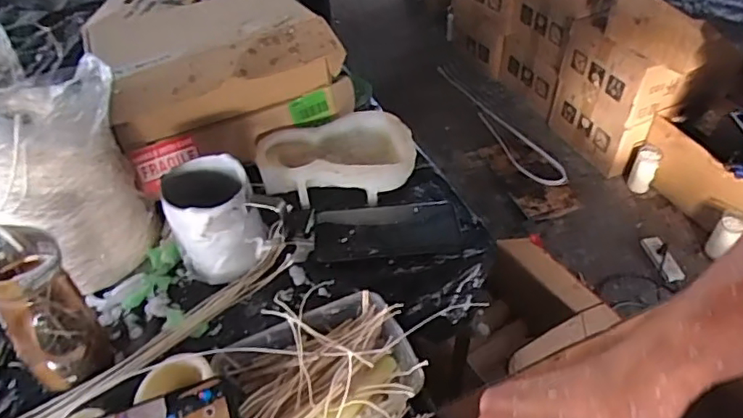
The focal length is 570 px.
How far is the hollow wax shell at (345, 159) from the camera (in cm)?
69.6
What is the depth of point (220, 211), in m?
0.542
